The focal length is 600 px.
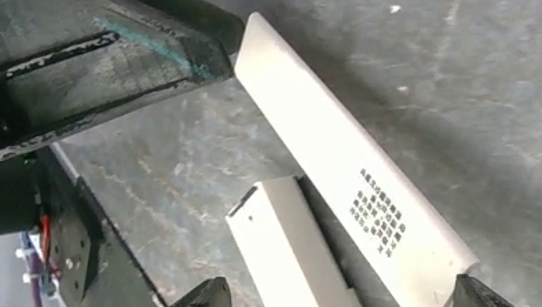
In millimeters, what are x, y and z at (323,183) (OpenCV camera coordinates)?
(18, 10, 194)

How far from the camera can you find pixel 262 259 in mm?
232

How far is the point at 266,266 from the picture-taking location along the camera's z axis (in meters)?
0.230

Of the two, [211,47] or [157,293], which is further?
[157,293]

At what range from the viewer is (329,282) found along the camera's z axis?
22.1 centimetres

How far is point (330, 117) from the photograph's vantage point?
195 millimetres

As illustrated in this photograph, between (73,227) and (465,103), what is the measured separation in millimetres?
334

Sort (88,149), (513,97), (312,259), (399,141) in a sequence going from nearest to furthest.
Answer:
1. (513,97)
2. (399,141)
3. (312,259)
4. (88,149)

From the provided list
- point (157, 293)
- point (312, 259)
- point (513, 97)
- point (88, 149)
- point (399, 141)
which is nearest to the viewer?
point (513, 97)

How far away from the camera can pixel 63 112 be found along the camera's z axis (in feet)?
0.707

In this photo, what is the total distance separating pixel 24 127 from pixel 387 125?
0.406ft

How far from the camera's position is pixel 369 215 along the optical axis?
17.1cm

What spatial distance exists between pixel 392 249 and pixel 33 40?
0.134m

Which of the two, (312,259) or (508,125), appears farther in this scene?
(312,259)

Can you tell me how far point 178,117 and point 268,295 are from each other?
12.5 centimetres

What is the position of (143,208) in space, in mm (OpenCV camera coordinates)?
(-75, 34, 365)

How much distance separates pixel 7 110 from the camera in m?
0.212

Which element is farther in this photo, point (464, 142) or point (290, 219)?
point (290, 219)

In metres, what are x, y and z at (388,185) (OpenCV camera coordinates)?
(0.033, 0.009, 0.165)

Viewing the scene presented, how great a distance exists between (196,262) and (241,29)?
0.134m

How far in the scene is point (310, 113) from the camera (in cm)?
20.4

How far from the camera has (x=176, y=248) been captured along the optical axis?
1.105 ft

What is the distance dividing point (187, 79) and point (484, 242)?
11.2 cm
